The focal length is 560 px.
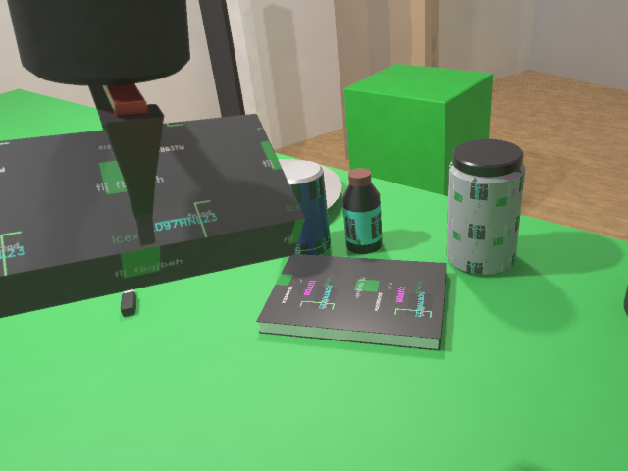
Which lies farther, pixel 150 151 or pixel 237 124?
pixel 237 124

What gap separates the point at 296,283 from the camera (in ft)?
2.261

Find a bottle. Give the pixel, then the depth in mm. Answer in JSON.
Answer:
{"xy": [362, 213], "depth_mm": 727}

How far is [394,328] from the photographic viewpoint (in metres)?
0.600

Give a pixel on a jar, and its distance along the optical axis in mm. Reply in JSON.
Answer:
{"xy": [485, 205], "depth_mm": 636}

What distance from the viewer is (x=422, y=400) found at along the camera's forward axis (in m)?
0.534

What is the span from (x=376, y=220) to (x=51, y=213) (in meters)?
0.500

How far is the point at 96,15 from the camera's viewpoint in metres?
0.238

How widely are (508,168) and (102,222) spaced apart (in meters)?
0.465

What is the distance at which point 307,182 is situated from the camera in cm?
70.1

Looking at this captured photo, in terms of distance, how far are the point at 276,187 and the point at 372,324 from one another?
314 millimetres

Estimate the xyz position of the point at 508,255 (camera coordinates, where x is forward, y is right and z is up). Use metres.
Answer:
(0.679, 0.238, -0.025)

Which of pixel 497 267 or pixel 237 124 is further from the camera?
pixel 497 267

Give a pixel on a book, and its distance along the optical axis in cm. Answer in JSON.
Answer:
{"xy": [358, 301], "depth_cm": 64.5}

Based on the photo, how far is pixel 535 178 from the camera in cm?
268.3

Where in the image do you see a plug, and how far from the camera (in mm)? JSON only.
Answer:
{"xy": [129, 303], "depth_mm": 696}

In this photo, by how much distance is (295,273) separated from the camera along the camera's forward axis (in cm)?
70.7

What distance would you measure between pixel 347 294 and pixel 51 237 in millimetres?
419

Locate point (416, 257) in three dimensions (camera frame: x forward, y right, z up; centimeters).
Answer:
(74.1, 13.7, -2.9)

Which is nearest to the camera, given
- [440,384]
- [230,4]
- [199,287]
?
[440,384]

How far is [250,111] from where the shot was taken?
2572 millimetres
